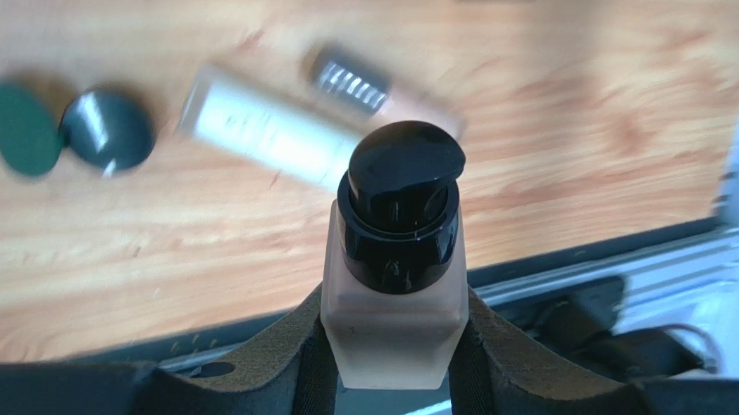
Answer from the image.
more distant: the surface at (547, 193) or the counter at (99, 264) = the surface at (547, 193)
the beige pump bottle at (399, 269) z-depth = 87mm
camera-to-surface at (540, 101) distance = 382mm
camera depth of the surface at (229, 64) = 299mm
